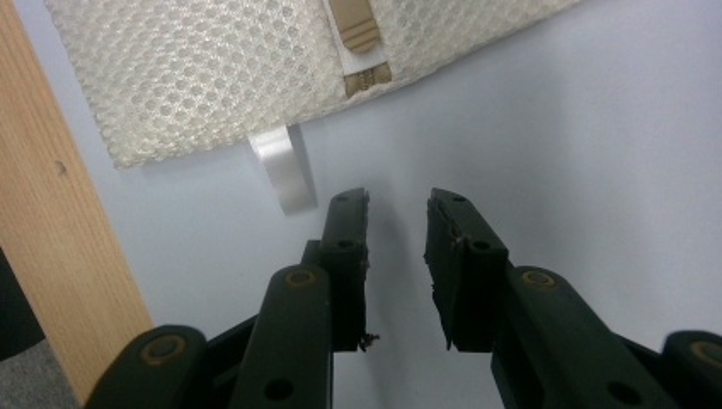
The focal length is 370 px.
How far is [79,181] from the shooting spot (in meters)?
0.14

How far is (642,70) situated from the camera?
13.1 centimetres

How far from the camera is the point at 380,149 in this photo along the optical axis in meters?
0.13

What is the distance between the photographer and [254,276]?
14.1cm

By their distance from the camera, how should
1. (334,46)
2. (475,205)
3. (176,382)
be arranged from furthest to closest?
(475,205)
(334,46)
(176,382)

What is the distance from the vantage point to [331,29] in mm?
114

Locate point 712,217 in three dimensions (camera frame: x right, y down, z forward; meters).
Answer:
(0.138, 0.005, 0.144)

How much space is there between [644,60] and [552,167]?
0.05 m

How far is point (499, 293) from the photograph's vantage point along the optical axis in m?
0.07

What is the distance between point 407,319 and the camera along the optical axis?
0.15 meters

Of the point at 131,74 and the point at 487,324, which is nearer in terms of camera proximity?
the point at 487,324

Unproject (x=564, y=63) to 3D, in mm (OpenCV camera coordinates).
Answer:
(71, -49, 129)

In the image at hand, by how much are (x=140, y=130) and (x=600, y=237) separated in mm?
170

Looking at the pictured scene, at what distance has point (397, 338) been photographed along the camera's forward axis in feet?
0.48

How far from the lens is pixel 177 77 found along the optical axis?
116mm

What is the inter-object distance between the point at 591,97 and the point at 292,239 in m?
0.12

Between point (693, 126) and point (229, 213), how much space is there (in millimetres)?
175

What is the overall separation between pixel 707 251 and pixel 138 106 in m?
0.22

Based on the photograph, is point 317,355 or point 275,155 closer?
point 317,355

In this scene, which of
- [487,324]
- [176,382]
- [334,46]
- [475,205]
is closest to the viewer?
[176,382]

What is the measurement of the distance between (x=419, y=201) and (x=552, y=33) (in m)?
0.07

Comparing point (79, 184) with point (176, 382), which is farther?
point (79, 184)

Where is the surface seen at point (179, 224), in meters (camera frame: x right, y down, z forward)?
(-0.067, 0.007, 0.137)
